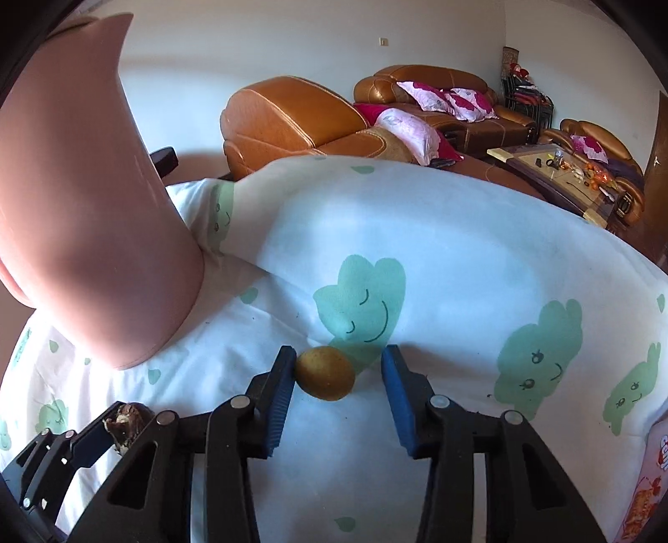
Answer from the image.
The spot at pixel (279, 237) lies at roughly thirteen centimetres from the camera.
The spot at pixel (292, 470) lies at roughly nine centimetres from the camera.
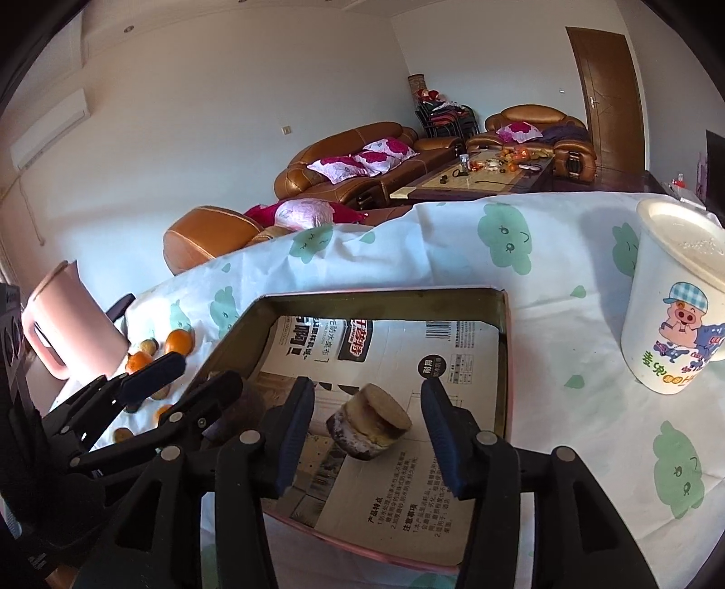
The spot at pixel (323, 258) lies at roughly twenty-four centimetres from the camera.
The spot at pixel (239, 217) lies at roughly one hundred fourteen centimetres from the camera.
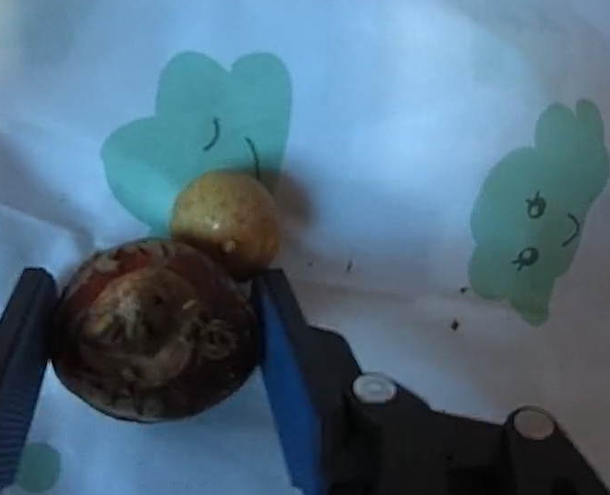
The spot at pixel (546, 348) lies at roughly fifteen centimetres from the camera.
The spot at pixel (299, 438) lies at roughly nine centimetres from the camera.
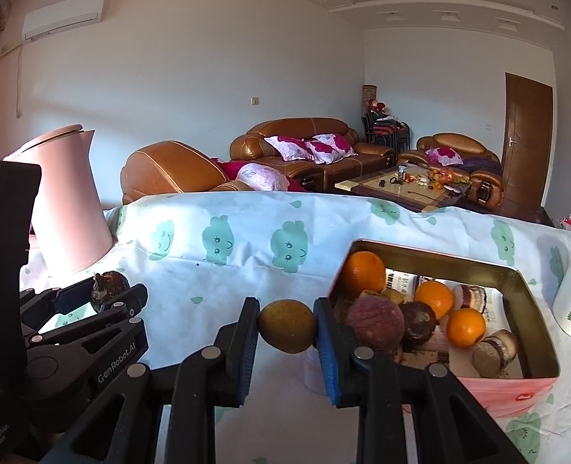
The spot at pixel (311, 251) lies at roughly twenty-nine centimetres from the camera.
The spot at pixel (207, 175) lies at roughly one hundred fifteen centimetres from the camera.
